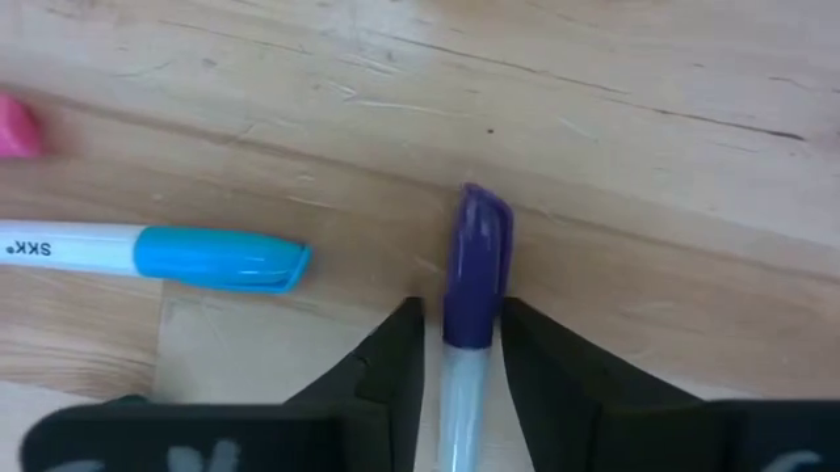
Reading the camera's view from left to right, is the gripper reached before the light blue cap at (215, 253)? no
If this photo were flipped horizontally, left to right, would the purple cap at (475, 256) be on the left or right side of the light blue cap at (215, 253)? left
